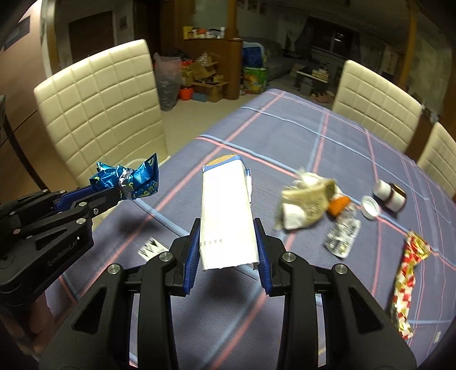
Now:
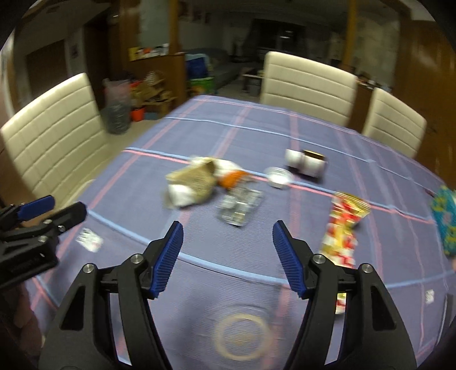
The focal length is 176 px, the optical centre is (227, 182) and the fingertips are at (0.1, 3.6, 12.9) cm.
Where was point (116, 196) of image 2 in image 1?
[195, 197]
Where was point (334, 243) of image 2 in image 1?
[404, 281]
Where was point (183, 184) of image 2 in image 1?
[297, 204]
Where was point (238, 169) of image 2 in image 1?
[344, 195]
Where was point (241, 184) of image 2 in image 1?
[348, 212]
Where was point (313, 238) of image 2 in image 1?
[390, 274]
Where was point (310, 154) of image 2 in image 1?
[397, 190]
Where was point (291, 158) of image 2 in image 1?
[383, 190]
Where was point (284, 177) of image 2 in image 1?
[373, 208]
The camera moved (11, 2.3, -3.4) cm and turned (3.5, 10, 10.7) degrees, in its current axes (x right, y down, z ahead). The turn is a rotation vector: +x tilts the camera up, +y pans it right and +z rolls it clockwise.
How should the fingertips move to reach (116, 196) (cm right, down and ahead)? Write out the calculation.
Same point in image 1: (195, 197)
Lens distortion: too large to triangulate
Depth: about 24.4 cm
Right of the camera: about -18.1 cm
Down from the camera: about 2.2 cm
Offset = (right, down, depth) - fingertips = (-18.1, 2.2, 24.4) - (0.1, 3.6, 12.9) = (-18.2, -1.4, 11.5) cm
Between the fingers? no
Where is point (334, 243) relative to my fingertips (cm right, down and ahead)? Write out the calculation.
Same point in image 1: (404, 281)
Lens distortion: too large to triangulate
Depth: about 18.7 cm
Right of the camera: about 13.8 cm
Down from the camera: about 7.8 cm
Offset = (right, down, depth) - fingertips = (13.8, 7.8, 18.7) - (0.1, 3.6, 12.9) = (13.7, 4.2, 5.8) cm
Between the fingers? no
